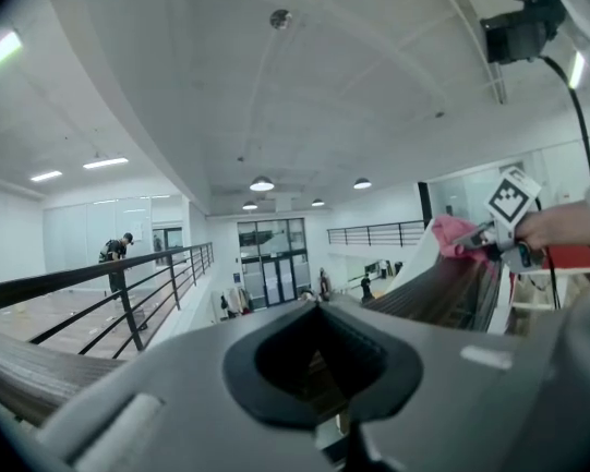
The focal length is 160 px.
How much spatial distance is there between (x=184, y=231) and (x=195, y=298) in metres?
1.928

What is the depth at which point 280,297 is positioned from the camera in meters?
7.895

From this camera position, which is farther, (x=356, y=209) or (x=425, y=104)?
(x=356, y=209)

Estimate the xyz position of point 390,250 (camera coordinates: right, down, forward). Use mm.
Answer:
(3305, 546, 5126)

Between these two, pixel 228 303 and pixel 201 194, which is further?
pixel 228 303

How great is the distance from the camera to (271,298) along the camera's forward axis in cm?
768.2

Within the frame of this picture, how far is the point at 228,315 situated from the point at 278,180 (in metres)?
6.054

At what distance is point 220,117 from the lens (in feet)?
8.877

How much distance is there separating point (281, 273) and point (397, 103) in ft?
25.356

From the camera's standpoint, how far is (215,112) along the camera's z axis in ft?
8.370

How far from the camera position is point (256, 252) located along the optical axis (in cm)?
748.4

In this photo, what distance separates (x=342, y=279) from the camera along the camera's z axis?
8809 millimetres

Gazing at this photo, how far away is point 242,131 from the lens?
10.821 ft

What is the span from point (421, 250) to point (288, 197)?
4714 millimetres

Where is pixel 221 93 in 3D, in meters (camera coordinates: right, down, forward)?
(-1.332, -2.411, 2.121)

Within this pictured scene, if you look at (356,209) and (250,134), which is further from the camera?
(356,209)

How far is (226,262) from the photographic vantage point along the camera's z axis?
6754 millimetres
